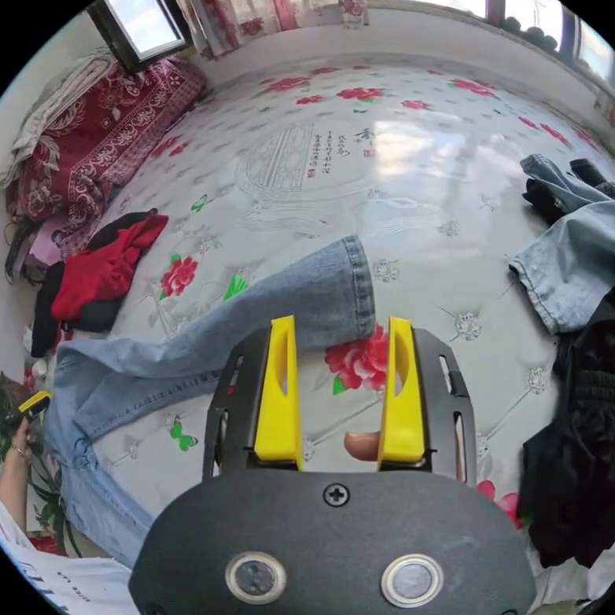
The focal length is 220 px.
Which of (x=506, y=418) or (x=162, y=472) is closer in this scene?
(x=506, y=418)

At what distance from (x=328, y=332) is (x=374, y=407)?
8.6 centimetres

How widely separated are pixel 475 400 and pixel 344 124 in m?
0.53

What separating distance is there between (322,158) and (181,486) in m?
0.54

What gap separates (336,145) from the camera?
1.149 feet

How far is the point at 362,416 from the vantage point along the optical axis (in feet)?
0.62

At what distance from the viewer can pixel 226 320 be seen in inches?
8.07

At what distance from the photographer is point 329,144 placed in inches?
14.00

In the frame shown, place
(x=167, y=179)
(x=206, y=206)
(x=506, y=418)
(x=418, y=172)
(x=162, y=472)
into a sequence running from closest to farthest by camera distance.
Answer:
(x=506, y=418) → (x=162, y=472) → (x=418, y=172) → (x=206, y=206) → (x=167, y=179)

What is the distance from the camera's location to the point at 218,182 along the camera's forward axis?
0.39m

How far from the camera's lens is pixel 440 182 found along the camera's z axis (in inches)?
10.61

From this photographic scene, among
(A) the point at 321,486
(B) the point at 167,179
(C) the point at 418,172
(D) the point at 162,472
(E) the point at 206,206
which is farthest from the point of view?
(B) the point at 167,179

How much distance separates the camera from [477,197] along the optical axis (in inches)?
9.73

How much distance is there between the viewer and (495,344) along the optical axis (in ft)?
0.59

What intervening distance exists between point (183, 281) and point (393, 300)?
0.968 ft

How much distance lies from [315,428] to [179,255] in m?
0.33

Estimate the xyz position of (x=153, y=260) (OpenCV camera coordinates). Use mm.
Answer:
(-284, -90, 354)

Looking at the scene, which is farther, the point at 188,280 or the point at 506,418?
the point at 188,280

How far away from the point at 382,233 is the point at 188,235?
12.37 inches

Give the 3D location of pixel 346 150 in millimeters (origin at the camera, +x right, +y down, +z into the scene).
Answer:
(63, -280, 338)

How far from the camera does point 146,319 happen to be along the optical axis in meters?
0.31

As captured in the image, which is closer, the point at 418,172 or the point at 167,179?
the point at 418,172

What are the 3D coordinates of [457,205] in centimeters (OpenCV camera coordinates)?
(20.5, -14.8, 24.9)
